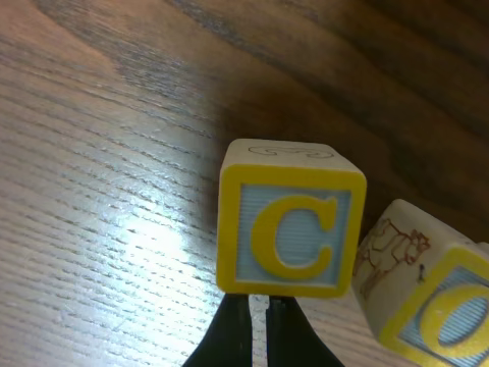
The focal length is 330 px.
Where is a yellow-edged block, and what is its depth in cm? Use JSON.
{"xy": [291, 188], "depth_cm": 6.6}
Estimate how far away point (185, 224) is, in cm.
10.1
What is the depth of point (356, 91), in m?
0.090
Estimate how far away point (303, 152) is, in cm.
8.0
